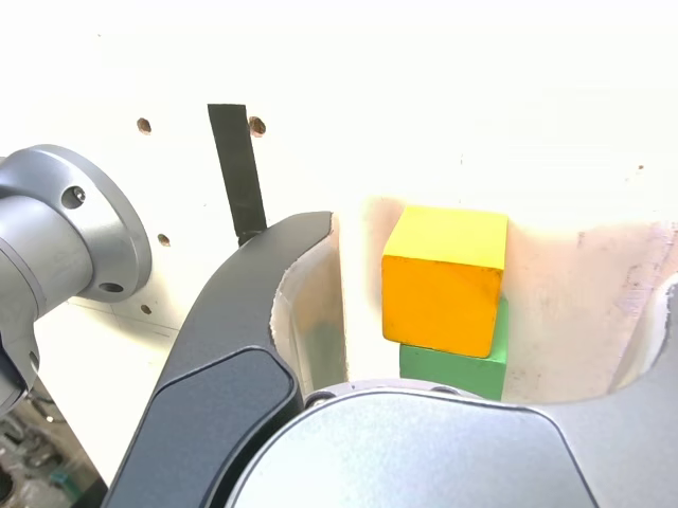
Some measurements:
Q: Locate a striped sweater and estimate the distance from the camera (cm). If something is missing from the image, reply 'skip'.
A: skip
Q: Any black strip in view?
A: Yes
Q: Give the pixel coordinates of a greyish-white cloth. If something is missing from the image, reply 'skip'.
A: skip
